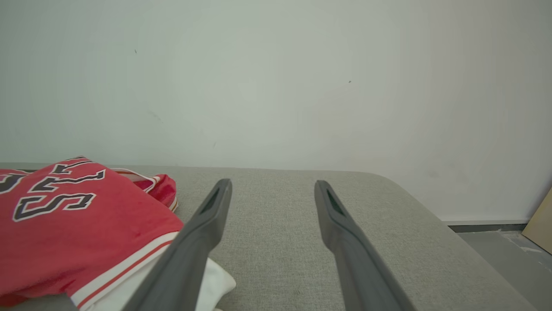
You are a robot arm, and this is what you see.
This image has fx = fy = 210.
Q1. Estimate the real-world distance between the spot at (406, 80) and the floor at (495, 242). I need it in inches. Roughly is fine. Just the number.
A1. 30

Q2. Report the point-to-point distance between the garment at (64, 233) and the spot at (221, 39). I need it in inches. Roughly is fine. Just the number.
A2. 21

Q3. What depth would a depth sensor at the camera report for the floor at (495, 242)? I need it in inches. Roughly is fine. Just the number.
A3. 32

Q4. Is the spot at (319, 69) further away from the camera than the garment at (64, 233)?
A4. Yes.

Q5. In this picture, how far from the camera is the spot at (470, 217)? I need it in inches. Roughly is fine. Just the number.
A5. 32

Q6. Relative to the spot at (135, 208), how far back does the spot at (320, 64) sit? I need it in inches. Roughly is fine. Just the number.
A6. 14

